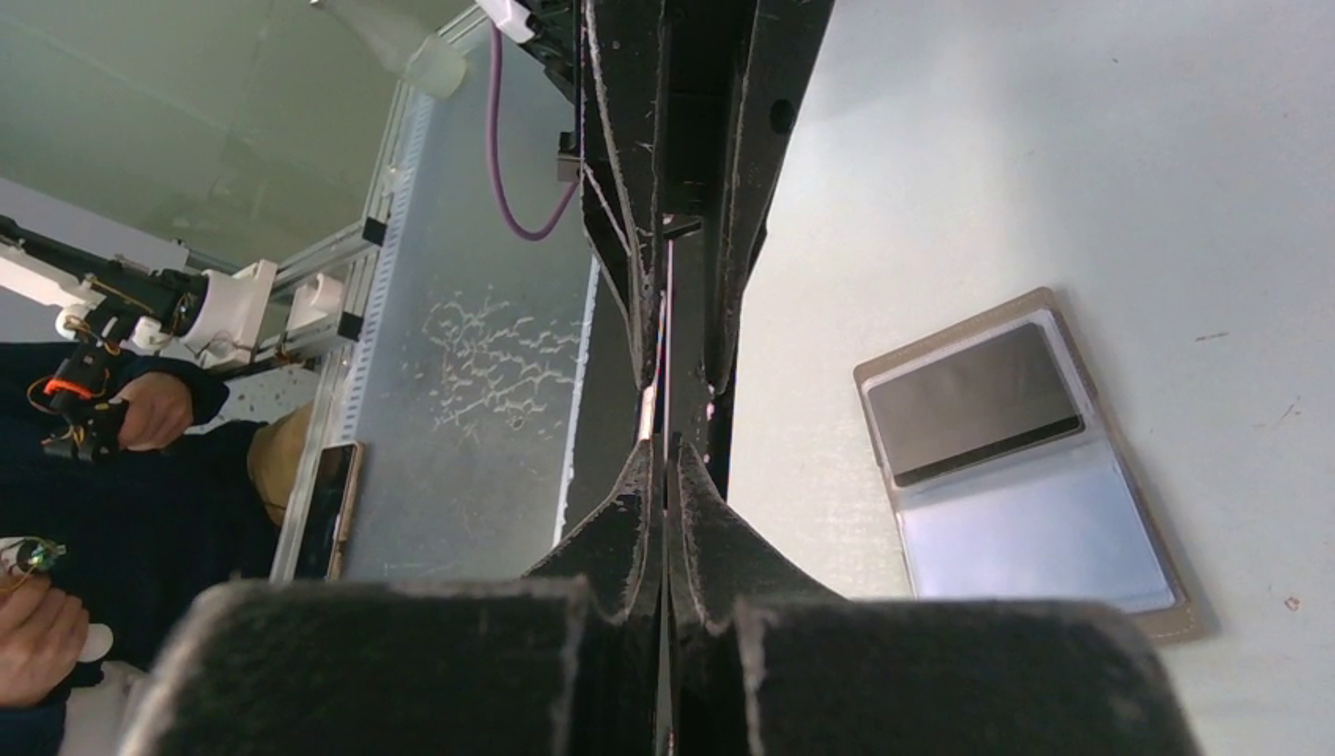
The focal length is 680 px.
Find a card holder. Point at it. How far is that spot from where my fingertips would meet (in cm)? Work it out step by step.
Where the fingertips would meet: pixel (666, 455), depth ≈ 14.9 cm
Card holder: pixel (1017, 496), depth ≈ 29.5 cm
Forward = object depth − fingertip depth = 29.5 − 14.9 = 14.6 cm
Right of the fingertips ≈ 15.2 cm
Down from the fingertips ≈ 3.5 cm
Total distance = √(forward² + right² + down²) = √(14.6² + 15.2² + 3.5²) = 21.4 cm
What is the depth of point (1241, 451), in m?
0.261
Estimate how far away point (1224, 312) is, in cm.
27.7
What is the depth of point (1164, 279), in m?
0.294
